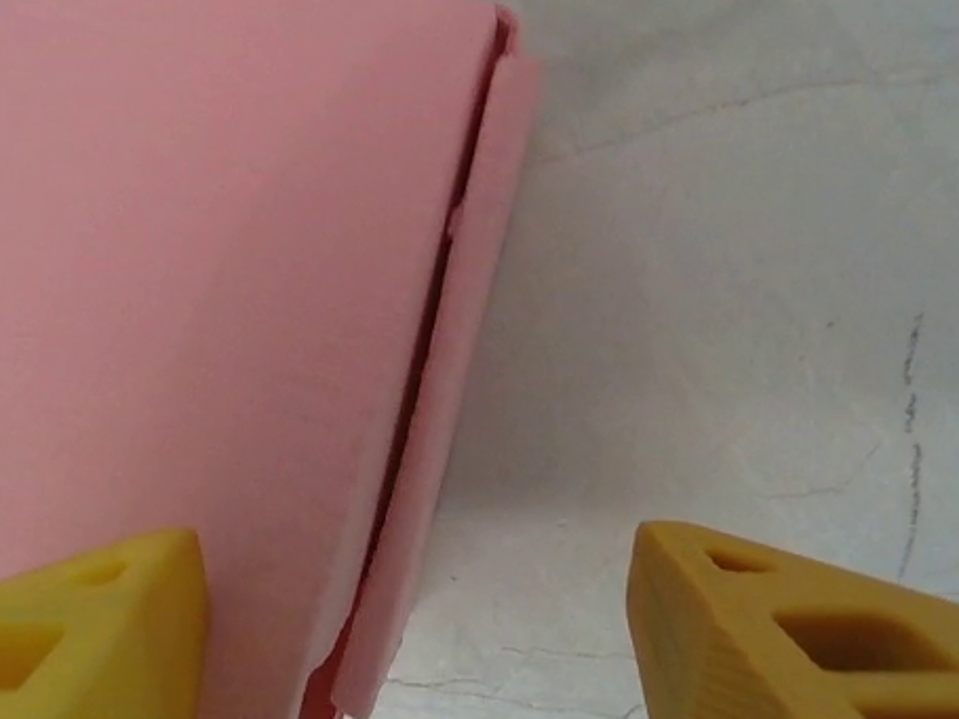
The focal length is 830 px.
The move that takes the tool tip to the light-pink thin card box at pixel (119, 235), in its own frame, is 0.041 m left, 0.024 m up and 0.038 m forward.
